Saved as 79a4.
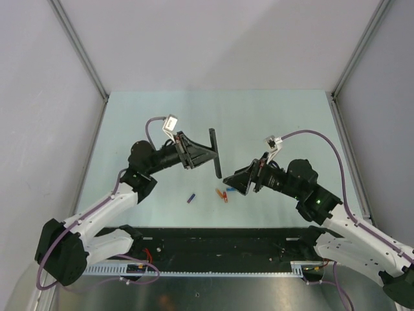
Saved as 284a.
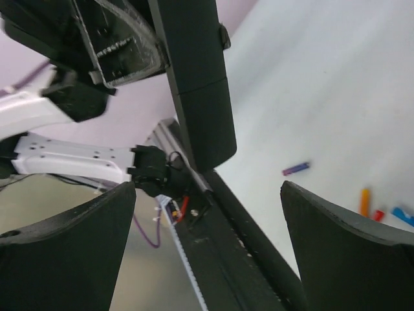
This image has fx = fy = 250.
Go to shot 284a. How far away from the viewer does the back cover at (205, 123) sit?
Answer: 6.4 in.
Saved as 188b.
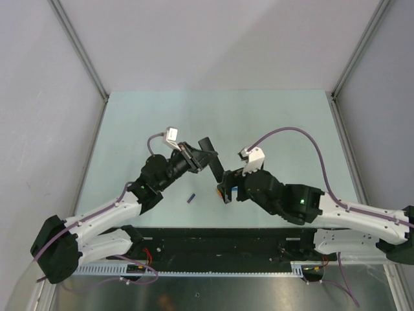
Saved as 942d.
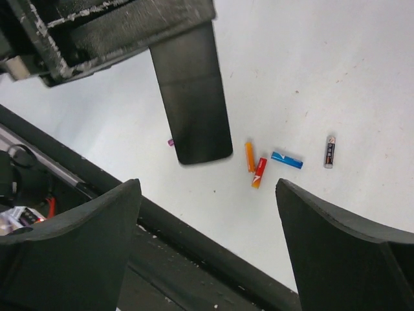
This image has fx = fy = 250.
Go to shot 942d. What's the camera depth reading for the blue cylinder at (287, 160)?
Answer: 13.6 in.
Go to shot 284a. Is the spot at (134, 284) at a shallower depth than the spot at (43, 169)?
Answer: No.
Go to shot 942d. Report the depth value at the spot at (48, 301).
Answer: 2.8 in.
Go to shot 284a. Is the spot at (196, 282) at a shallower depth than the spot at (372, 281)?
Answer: No.
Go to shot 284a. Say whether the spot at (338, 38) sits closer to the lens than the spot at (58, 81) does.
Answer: No.
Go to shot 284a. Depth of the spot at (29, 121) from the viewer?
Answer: 13.0 in.
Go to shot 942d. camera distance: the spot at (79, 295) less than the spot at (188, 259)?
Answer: Yes.
